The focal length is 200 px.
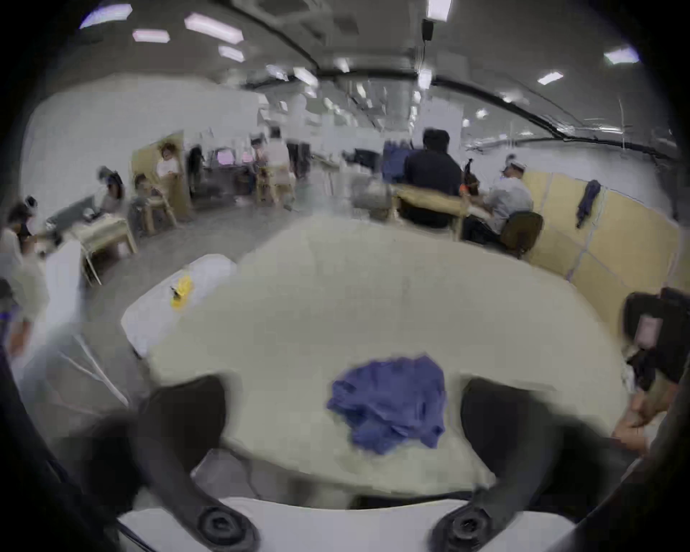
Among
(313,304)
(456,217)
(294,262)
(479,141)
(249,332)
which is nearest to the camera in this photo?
(249,332)

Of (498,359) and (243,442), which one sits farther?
(498,359)

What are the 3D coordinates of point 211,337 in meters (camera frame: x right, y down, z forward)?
(-0.312, 0.142, 0.397)

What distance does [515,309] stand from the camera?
59.1 centimetres

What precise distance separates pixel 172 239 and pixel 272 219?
1343mm

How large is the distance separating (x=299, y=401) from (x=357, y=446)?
0.429ft

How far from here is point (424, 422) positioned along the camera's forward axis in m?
0.29

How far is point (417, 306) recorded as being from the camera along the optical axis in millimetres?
568

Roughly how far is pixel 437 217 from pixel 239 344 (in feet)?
4.38

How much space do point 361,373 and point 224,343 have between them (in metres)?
0.31

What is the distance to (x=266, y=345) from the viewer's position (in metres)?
0.41

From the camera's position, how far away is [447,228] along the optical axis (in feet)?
4.54

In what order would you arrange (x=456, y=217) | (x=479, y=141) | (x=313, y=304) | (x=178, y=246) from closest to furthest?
(x=313, y=304)
(x=456, y=217)
(x=178, y=246)
(x=479, y=141)

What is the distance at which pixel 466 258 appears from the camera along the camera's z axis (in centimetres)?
90.3

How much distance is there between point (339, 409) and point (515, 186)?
194.4cm

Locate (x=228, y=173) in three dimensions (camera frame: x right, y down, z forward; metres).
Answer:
(-2.244, -2.007, 3.205)

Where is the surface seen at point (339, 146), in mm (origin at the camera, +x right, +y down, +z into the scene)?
(-219, -4717, 6423)

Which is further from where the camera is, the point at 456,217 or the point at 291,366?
the point at 456,217

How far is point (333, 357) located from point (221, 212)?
316.3 cm

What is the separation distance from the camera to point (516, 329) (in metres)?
0.51

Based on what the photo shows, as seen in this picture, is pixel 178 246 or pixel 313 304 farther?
pixel 178 246

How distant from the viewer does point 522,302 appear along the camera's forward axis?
0.64m

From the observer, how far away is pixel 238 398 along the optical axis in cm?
30.0
